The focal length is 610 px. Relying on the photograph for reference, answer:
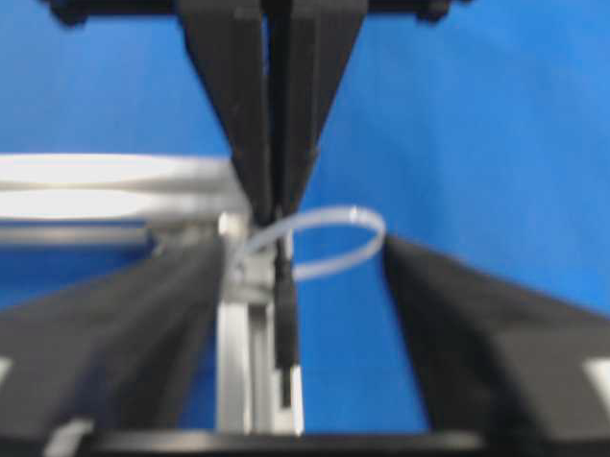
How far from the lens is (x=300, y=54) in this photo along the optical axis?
18.2cm

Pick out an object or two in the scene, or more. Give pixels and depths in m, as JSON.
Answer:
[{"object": "plug", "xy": [284, 316], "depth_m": 0.191}]

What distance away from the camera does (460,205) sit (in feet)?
0.98

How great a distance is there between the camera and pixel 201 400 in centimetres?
23.6

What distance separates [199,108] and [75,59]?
2.84 inches

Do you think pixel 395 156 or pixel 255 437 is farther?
pixel 395 156

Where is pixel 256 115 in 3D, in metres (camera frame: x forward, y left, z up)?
(0.191, 0.015, 0.035)

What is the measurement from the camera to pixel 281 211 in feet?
0.70

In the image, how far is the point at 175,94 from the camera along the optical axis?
0.31 metres

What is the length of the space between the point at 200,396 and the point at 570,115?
24.8 cm

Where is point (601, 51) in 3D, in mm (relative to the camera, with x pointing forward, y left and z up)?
(371, -180, 108)

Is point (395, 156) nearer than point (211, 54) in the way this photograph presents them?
No

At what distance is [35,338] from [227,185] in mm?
182

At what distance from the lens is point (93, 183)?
0.823 ft

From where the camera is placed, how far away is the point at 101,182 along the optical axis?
25.1 cm

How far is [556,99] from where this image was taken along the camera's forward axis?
1.129 feet

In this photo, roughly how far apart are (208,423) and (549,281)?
0.539 ft

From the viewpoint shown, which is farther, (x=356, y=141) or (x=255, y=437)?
(x=356, y=141)
